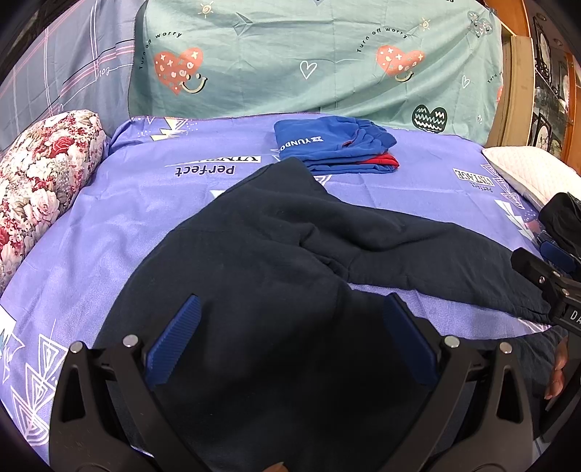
A straight line from the dark navy pants at (261, 261) to the surface at (360, 405) would be 121mm long.
Looking through the camera, the surface at (466, 257) is about 219mm away.
Seen from the camera, the teal heart-print cloth at (291, 58) lies at a depth of 427mm.
From the lens, the dark navy pants at (261, 261) is about 149mm away.
From the camera's viewpoint, the closer of the purple bedsheet at (138, 214) and the surface at (261, 326) is the surface at (261, 326).
Comparing how far the surface at (159, 179) and the surface at (429, 316) are from the camera, the farther is the surface at (159, 179).
The actual distance between the surface at (429, 316) and the teal heart-print cloth at (291, 58) is close to 580mm.
The distance between the lens and the surface at (349, 327) is 141mm.
